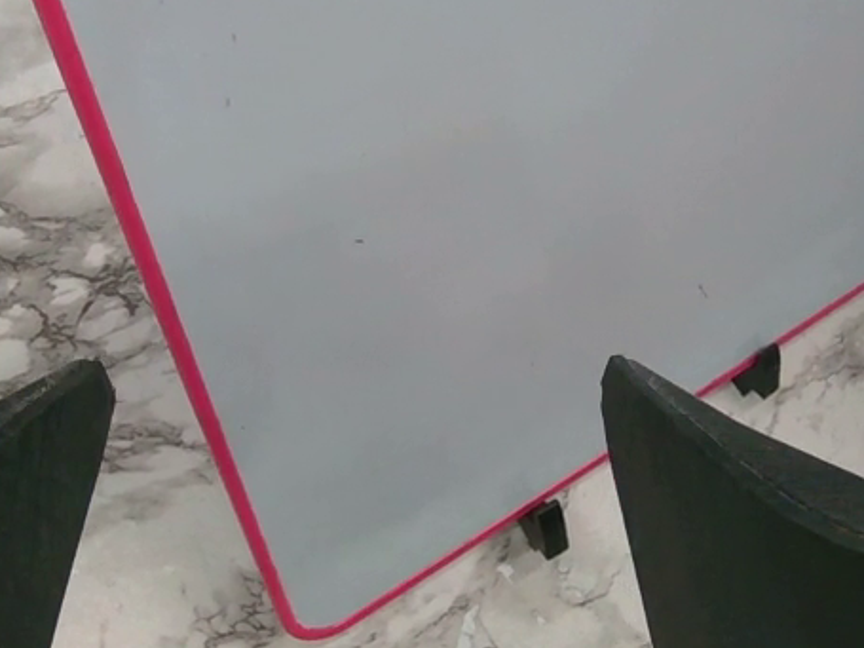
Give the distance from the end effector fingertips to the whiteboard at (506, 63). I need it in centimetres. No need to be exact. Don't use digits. Sixteen centimetres.
